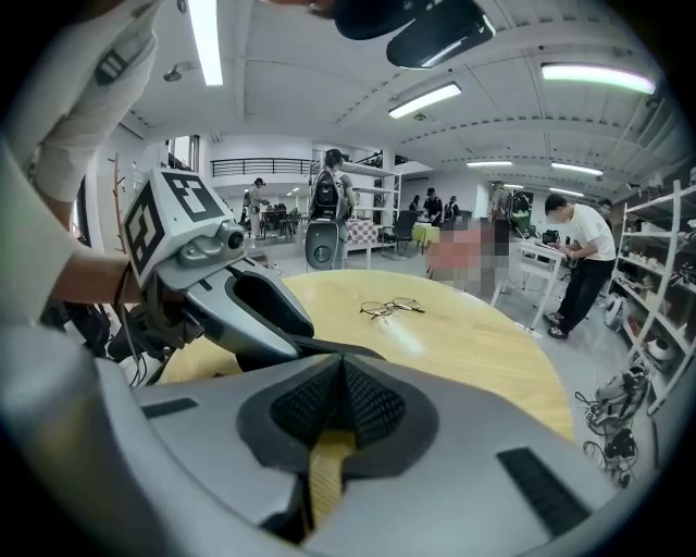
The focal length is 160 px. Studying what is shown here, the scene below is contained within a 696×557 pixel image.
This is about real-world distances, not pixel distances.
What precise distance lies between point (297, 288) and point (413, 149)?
18.230 feet

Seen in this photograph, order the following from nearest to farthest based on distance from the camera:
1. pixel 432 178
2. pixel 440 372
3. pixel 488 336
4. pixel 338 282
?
pixel 440 372
pixel 488 336
pixel 338 282
pixel 432 178

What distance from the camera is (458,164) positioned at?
13.703ft

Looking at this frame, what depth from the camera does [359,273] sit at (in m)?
0.441

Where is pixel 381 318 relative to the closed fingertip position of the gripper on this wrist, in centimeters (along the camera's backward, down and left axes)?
(-17.3, 2.3, -6.5)

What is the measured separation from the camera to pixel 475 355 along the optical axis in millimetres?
195

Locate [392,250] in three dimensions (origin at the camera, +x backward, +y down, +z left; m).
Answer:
(-3.333, -0.507, -0.919)

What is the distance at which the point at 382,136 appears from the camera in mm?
3439

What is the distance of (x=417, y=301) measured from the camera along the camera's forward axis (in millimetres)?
324

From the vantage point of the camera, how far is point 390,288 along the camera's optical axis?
369 mm

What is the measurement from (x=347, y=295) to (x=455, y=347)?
0.221m

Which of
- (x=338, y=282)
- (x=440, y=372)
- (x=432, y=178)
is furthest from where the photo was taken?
(x=432, y=178)

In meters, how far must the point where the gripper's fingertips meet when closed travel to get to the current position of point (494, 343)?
0.279

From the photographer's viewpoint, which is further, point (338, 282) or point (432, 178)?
point (432, 178)

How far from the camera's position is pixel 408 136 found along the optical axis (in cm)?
332.3

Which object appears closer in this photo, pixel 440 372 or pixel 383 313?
pixel 440 372

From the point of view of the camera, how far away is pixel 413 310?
29.9 centimetres

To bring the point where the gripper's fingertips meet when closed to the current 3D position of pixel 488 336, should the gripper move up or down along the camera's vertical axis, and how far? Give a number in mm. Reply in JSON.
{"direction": "down", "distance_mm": 54}

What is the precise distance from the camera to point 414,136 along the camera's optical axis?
3.272m

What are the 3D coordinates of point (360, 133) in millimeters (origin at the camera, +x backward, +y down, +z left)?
(-3351, -3548, -317)

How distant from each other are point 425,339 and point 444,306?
11.6 cm

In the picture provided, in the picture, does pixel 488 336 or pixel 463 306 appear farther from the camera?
pixel 463 306

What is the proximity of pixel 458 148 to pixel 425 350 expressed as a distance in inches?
226.17

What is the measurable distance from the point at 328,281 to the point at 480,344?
334 millimetres

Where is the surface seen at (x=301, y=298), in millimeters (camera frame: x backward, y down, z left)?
(-327, 48, 94)

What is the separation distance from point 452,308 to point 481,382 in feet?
0.554
